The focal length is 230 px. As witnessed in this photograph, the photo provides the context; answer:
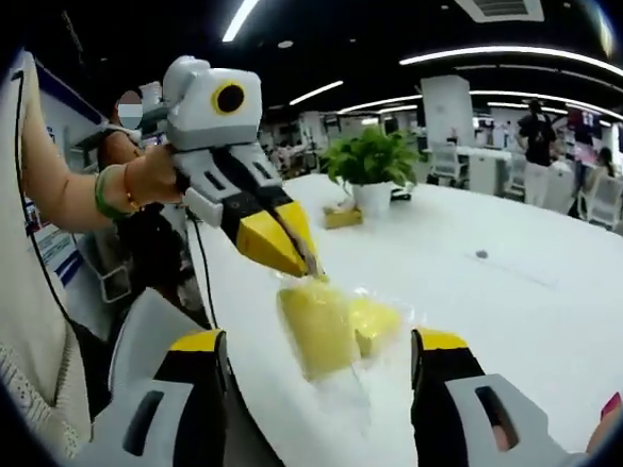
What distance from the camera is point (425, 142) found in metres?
4.61

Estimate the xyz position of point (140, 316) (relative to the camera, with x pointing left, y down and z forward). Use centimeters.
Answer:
(26.1, 12.4, 25.0)

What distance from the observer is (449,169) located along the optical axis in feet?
9.11

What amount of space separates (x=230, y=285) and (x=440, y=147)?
3.47 m

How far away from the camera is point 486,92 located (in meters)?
3.45

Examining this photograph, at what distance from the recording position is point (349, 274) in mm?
508

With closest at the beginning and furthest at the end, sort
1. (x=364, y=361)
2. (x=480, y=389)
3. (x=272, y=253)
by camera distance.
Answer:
(x=480, y=389) → (x=272, y=253) → (x=364, y=361)

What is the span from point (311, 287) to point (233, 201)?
0.07 meters

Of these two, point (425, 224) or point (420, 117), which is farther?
point (420, 117)

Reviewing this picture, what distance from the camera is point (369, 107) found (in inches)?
193.75

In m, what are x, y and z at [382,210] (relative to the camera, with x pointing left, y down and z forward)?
(-0.259, -0.086, 0.788)

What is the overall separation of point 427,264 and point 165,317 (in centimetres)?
55.5

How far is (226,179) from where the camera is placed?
5.93 inches

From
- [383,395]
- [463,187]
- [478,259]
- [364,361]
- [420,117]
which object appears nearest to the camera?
[383,395]

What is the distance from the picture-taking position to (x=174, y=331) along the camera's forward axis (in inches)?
11.86

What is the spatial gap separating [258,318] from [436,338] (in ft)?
1.31

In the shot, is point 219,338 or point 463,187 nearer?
point 219,338

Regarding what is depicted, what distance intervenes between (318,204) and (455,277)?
2.461 ft

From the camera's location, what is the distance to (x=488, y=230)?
550mm

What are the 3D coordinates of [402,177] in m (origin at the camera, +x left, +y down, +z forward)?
(-0.311, -0.196, 0.717)

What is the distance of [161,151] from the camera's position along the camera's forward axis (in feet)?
0.53

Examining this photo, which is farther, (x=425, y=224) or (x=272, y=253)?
(x=425, y=224)

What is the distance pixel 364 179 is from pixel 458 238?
36.5 centimetres
